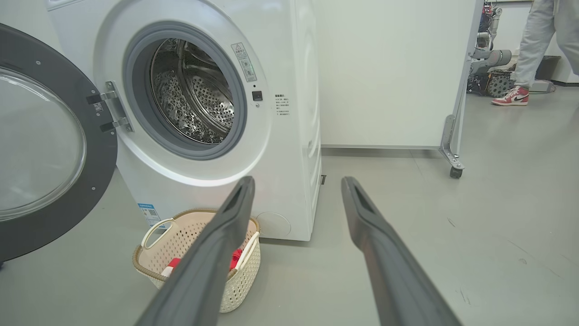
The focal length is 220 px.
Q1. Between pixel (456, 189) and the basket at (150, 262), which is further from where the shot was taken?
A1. It would be pixel (456, 189).

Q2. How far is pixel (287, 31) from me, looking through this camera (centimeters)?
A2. Close to 43.5 cm.

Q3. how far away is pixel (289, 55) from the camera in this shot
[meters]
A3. The camera is 0.452 m from pixel (289, 55).

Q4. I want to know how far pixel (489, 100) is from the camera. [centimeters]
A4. Approximately 204.6 cm.

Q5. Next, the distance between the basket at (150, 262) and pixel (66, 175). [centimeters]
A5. The distance is about 28.8 cm.

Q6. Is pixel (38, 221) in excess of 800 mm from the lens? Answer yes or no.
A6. no

